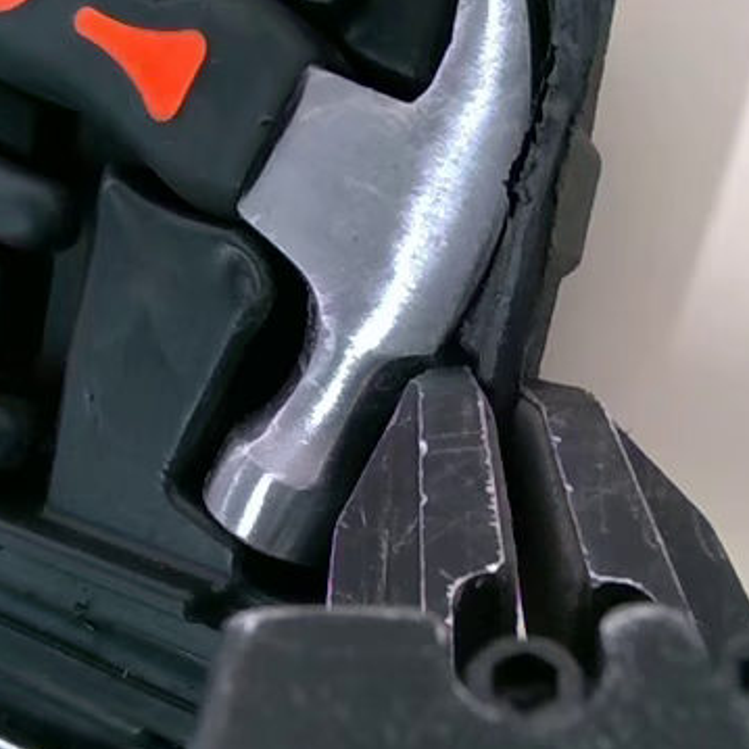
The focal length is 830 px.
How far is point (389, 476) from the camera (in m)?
0.077
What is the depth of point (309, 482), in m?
0.107
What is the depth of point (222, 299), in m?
0.105
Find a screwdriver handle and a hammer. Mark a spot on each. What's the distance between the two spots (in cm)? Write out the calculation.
Screwdriver handle: pixel (186, 65), depth ≈ 10.7 cm
Hammer: pixel (382, 190), depth ≈ 10.1 cm
Gap across the image ≈ 3.1 cm
Depth gap = 10.7 - 10.1 = 0.6 cm
Total distance = sqrt(gap across the image^2 + depth gap^2) = sqrt(3.1^2 + 0.6^2) = 3.2 cm
